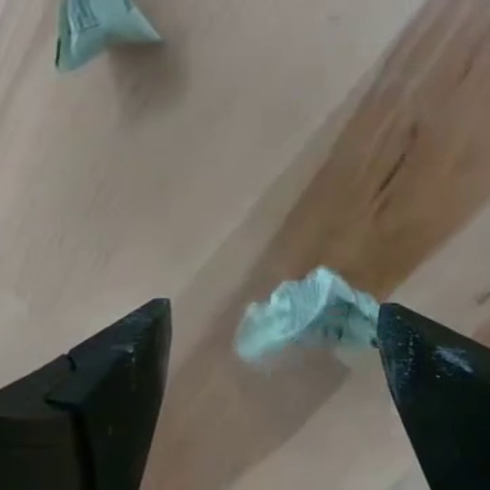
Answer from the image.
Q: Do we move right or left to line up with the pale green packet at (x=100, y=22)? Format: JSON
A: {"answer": "left"}
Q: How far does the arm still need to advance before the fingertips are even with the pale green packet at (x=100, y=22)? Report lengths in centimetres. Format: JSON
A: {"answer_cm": 1.3}
